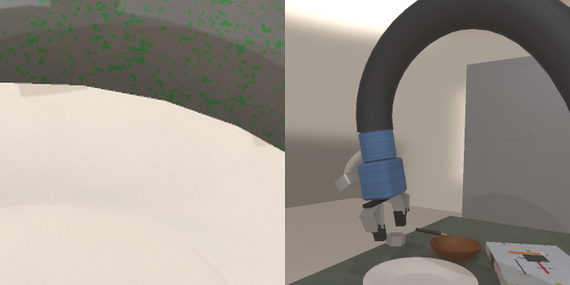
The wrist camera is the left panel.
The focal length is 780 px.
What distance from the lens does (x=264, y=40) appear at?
15.4 centimetres

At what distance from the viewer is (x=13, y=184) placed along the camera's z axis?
0.16m

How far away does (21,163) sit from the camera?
15.6cm

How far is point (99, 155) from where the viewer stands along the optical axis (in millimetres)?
154

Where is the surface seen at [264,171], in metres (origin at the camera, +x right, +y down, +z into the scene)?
(0.024, 0.006, 0.153)

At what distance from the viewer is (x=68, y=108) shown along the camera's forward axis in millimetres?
144

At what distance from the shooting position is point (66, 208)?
0.17 m

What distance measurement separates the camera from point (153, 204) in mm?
167

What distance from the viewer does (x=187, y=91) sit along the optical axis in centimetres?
16.0

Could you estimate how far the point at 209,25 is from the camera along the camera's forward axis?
0.497 ft
